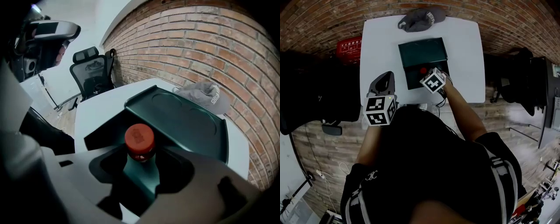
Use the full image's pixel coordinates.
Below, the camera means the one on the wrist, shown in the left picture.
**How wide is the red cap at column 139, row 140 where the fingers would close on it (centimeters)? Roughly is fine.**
4 centimeters

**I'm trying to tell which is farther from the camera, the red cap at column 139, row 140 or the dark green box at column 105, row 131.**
the dark green box

